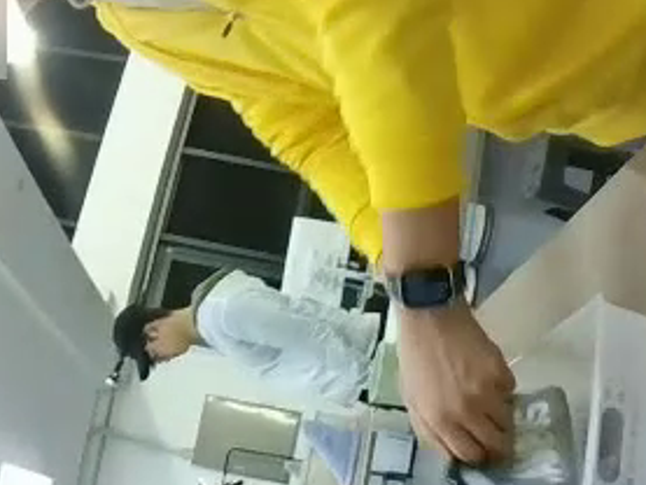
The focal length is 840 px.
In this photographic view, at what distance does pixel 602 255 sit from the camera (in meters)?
0.79

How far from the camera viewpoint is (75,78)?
4.41 meters

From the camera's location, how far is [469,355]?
627 millimetres

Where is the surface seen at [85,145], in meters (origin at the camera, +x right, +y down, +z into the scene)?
(-1.325, -0.554, 4.585)

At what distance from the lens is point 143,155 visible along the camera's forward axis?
15.178 feet

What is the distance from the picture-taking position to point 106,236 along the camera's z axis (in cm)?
462.8

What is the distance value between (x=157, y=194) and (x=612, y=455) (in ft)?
14.05

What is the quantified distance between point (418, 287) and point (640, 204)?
9.35 inches

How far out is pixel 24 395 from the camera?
13.878ft

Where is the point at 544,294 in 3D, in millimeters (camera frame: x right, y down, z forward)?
(257, 59, 959)

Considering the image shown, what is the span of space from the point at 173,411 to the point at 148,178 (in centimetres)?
137.2

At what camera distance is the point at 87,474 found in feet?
15.95

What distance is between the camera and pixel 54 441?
15.043 ft

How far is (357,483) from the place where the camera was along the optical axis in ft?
7.95

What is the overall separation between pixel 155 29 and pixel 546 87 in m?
0.41

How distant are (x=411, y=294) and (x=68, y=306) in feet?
14.32

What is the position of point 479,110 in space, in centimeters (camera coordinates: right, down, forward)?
(14.1, -12.2, 76.0)
